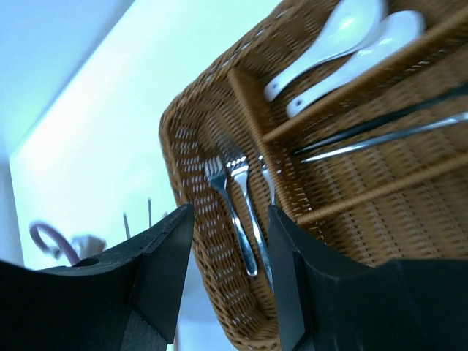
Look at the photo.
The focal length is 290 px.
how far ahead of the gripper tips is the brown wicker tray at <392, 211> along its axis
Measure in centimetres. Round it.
6
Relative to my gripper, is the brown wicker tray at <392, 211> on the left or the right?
right
